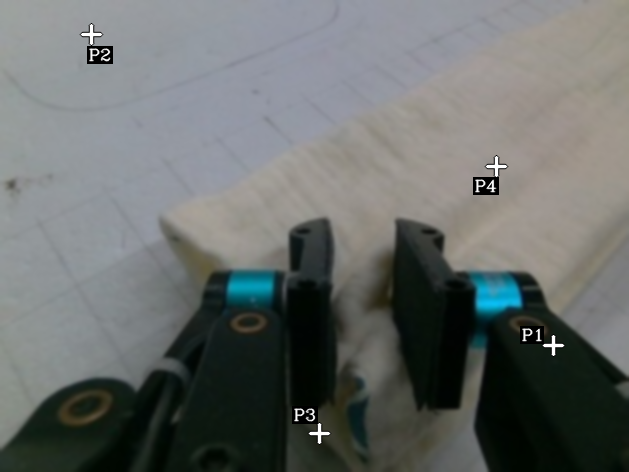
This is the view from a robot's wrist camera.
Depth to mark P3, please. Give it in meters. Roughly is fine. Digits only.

0.08

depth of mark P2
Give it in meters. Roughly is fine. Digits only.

0.17

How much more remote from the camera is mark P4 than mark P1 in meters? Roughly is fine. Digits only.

0.09

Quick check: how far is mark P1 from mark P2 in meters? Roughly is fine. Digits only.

0.19

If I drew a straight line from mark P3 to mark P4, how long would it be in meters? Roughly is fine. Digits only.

0.11

